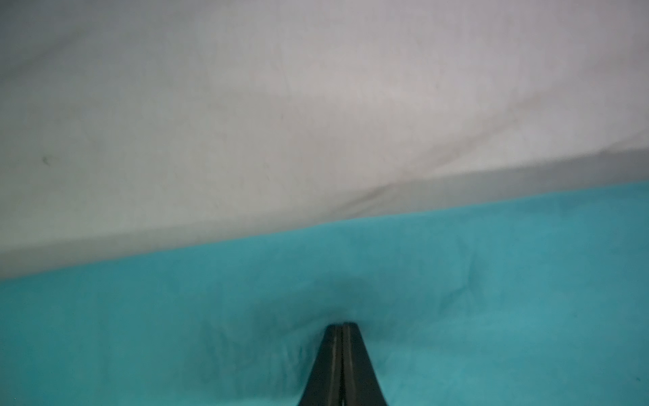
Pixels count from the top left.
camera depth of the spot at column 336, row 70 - 93 mm.
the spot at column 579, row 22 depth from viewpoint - 95 mm.
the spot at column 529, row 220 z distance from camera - 91 mm.
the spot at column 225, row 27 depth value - 90 mm.
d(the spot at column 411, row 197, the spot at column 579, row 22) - 98 mm.
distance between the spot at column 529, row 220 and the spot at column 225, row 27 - 140 mm.
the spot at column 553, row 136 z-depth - 97 mm.
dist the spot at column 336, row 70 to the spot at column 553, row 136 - 95 mm.
